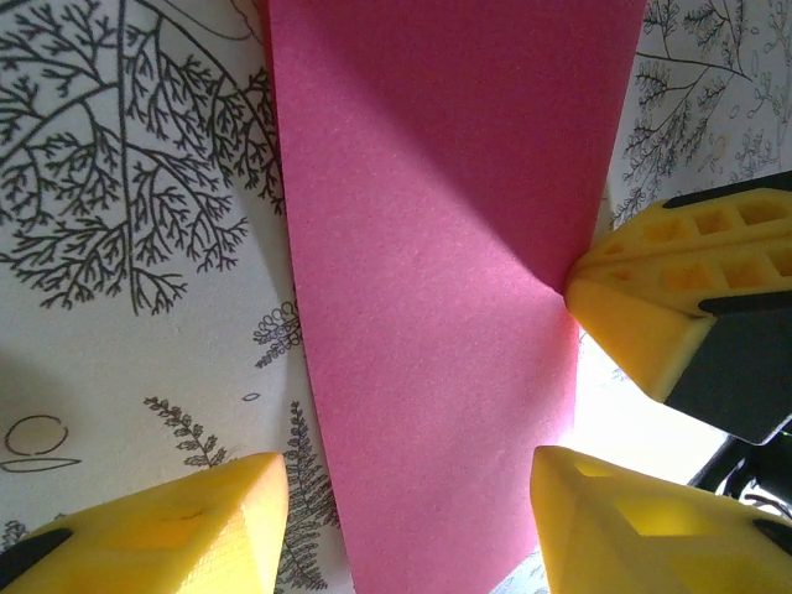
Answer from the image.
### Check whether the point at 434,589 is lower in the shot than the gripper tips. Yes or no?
yes

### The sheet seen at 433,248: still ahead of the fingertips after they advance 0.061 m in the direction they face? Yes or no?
no

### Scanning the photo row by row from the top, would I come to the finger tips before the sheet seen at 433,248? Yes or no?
no

